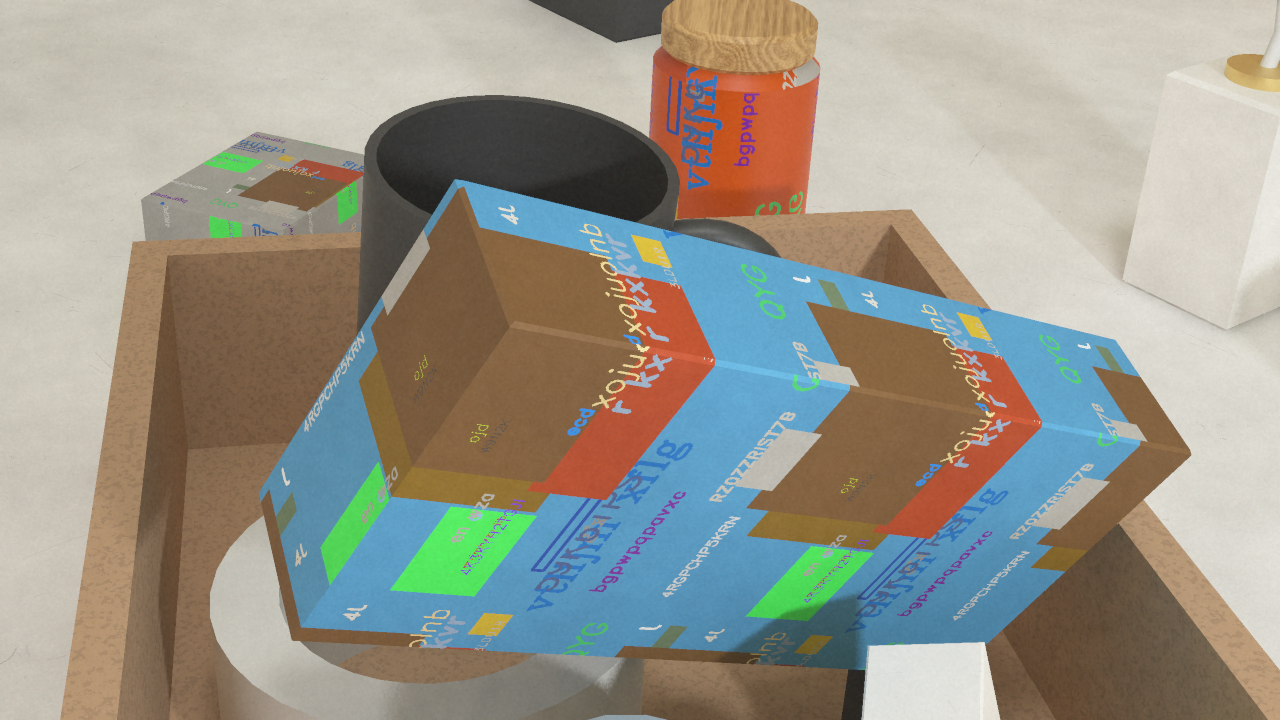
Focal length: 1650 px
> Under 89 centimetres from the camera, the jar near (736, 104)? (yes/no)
yes
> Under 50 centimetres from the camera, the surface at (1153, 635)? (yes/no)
yes
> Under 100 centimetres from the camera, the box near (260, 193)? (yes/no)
yes
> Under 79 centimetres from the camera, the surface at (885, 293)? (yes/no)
yes
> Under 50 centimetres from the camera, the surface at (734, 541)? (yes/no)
yes
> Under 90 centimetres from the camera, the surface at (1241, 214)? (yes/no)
yes
